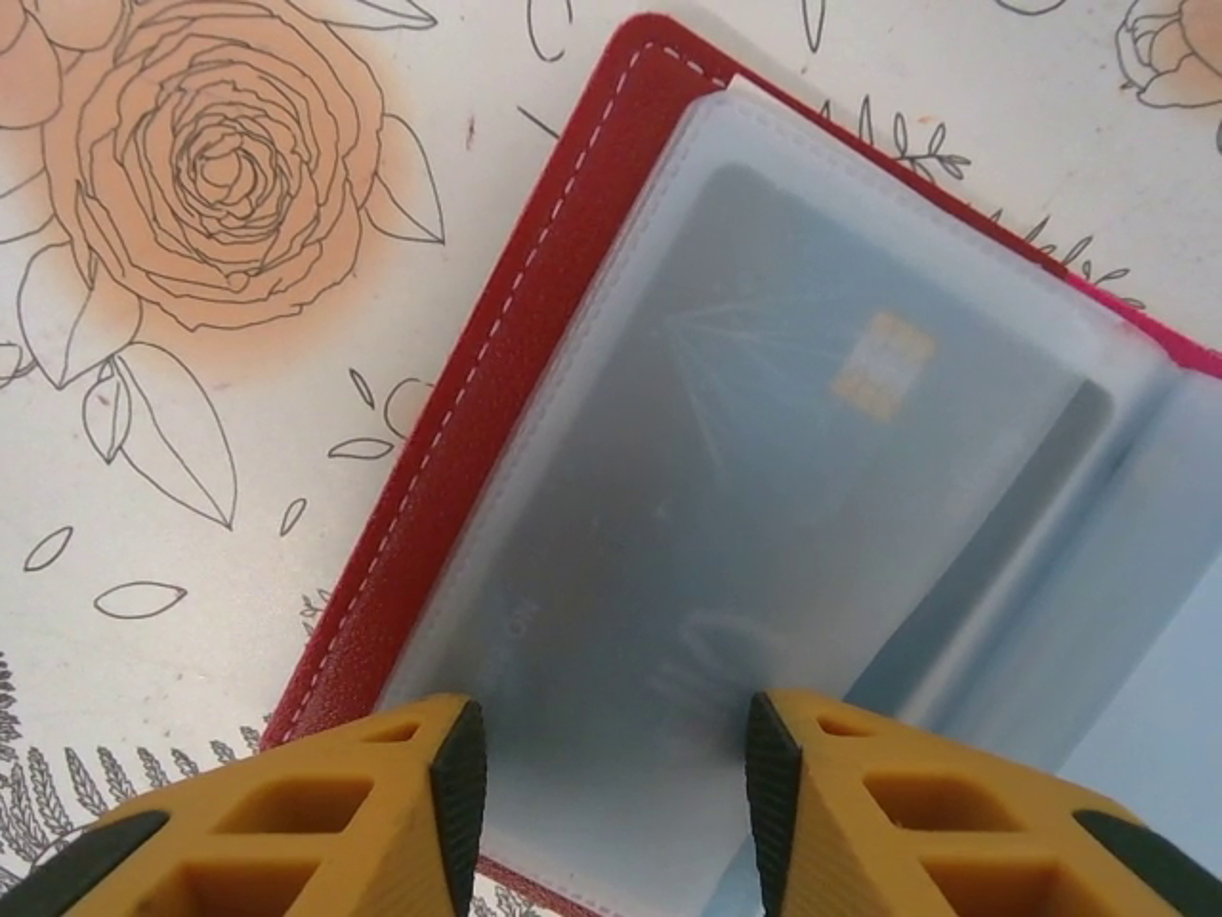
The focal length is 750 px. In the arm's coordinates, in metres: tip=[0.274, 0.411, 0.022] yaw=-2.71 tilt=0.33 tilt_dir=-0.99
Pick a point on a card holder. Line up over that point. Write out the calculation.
Card holder: pixel (501, 383)
Where the gripper would land: (618, 720)
Gap right in the picture ≈ -0.014 m
Gap up in the picture ≈ 0.043 m
Picture right, in the arm's axes = (cos(yaw), sin(yaw)) = (cos(-2.71), sin(-2.71)) = (-0.908, -0.418)
Picture up, in the arm's axes = (-sin(yaw), cos(yaw)) = (0.418, -0.908)
Move = gap right · picture right + gap up · picture up = -0.014 · (-0.908, -0.418) + 0.043 · (0.418, -0.908) = (0.031, -0.033) m
Target = tip + move = (0.274, 0.411) + (0.031, -0.033) = (0.305, 0.378) m
Distance to move = √(0.031² + (-0.033)²) = 0.045 m
Lined up before moving (within 0.02 m)? 0.045 ≥ 0.02, so no
